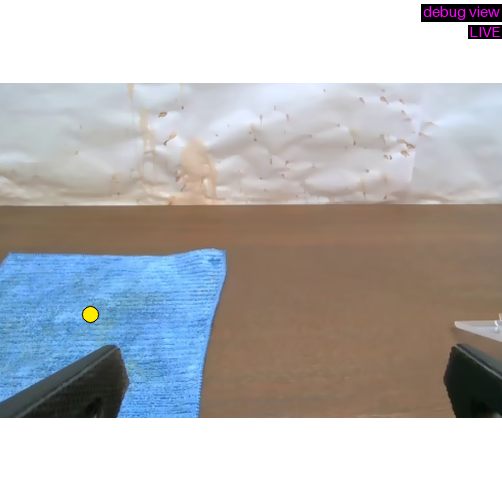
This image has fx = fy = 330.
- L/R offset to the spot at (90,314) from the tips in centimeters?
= left: 21.3
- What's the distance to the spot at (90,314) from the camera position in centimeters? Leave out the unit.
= 35.4
